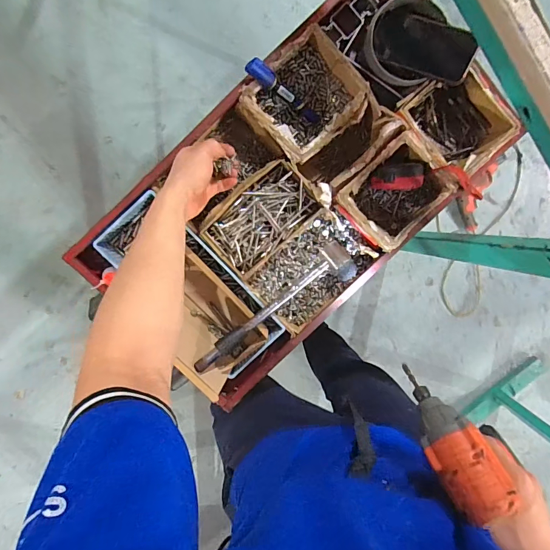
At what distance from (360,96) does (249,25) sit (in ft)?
2.782

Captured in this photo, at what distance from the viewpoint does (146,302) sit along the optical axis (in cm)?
37.0

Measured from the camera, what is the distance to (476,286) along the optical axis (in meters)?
1.342

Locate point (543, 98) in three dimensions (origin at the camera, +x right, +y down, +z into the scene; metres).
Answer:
(0.294, -0.193, 0.420)

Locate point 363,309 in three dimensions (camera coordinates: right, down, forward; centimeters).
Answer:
(30.7, 11.8, 132.1)

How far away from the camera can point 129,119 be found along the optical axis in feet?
3.923

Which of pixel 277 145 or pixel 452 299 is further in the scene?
pixel 452 299

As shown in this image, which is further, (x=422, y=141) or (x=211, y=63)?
(x=211, y=63)

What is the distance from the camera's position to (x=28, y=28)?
110.4cm

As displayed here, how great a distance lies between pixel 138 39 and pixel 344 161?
2.946ft

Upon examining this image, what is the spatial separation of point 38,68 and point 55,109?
115 mm

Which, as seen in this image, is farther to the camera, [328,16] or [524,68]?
[328,16]

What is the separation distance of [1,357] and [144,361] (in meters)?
1.234

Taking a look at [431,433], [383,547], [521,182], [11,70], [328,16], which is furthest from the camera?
[521,182]

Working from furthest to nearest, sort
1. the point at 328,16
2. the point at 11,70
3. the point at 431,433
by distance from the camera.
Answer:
the point at 11,70 > the point at 328,16 > the point at 431,433

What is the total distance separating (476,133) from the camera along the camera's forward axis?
642mm

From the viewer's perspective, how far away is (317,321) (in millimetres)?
618

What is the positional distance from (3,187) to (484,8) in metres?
1.302

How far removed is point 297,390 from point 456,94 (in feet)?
3.179

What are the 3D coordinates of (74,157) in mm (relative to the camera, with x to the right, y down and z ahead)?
(-619, -364, 1185)

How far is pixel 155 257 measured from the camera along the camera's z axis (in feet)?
1.360

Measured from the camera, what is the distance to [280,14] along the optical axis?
120.0 centimetres

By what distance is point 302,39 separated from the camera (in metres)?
0.545
